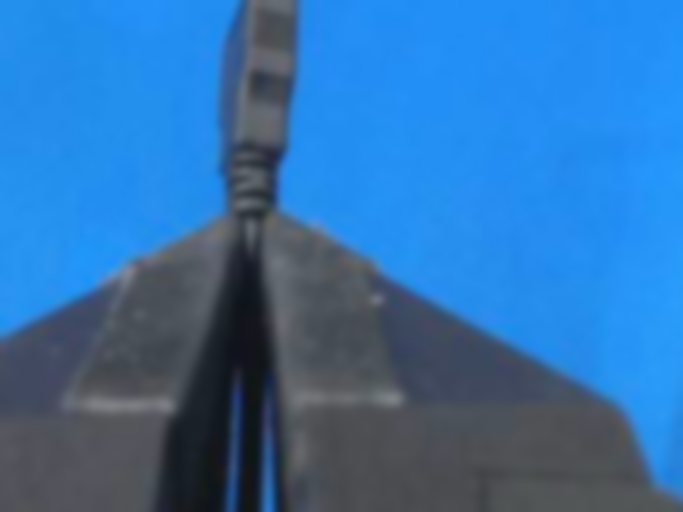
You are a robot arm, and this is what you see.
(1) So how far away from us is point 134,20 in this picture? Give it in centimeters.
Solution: 28.6 centimeters
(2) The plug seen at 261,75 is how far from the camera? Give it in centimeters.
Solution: 16.2 centimeters
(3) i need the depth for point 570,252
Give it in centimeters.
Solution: 27.1 centimeters
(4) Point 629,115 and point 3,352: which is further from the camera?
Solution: point 629,115
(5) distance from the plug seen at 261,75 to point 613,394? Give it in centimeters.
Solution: 12.4 centimeters
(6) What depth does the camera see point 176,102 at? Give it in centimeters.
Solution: 27.6 centimeters
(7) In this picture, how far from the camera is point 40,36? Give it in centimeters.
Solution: 28.1 centimeters
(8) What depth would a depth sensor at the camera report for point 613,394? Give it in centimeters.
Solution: 25.6 centimeters
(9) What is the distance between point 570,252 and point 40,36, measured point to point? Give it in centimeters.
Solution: 12.5 centimeters
